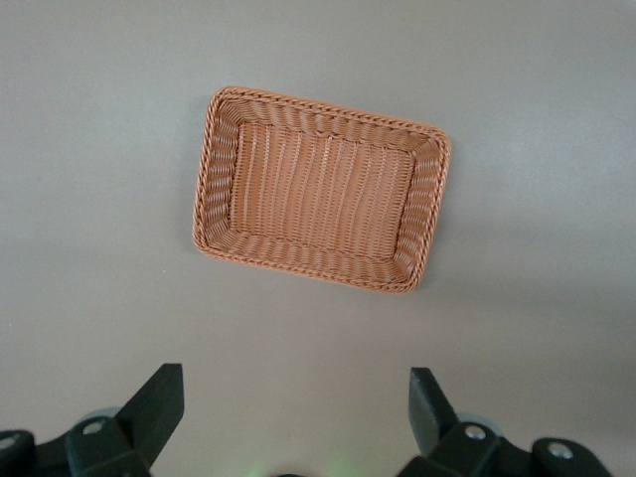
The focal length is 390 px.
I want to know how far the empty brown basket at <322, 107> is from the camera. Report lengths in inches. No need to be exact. 21in
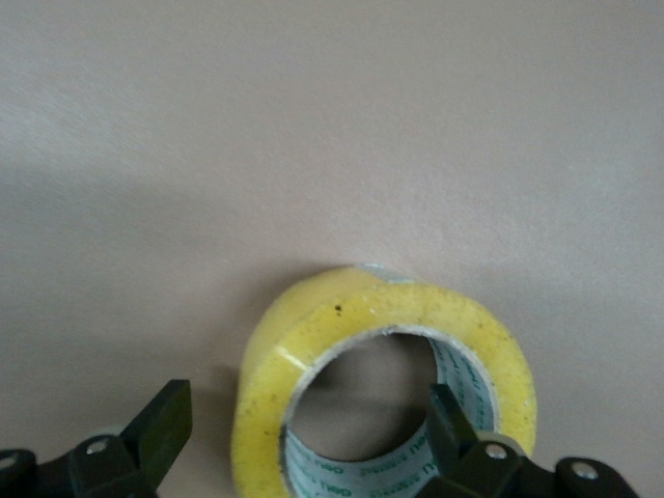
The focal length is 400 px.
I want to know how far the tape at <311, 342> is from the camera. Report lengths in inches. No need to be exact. 5in
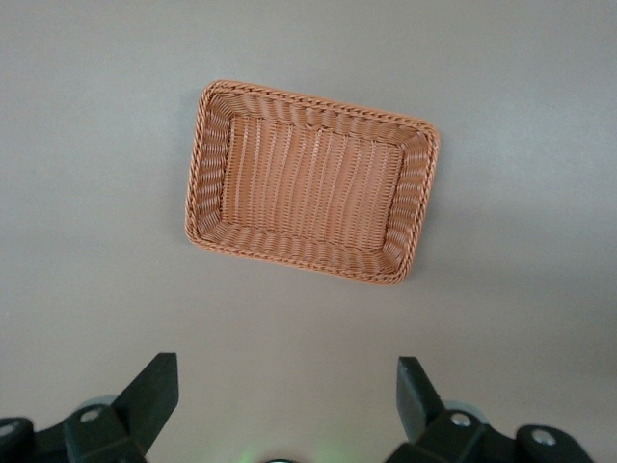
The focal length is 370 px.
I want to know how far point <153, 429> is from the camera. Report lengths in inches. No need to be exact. 5in
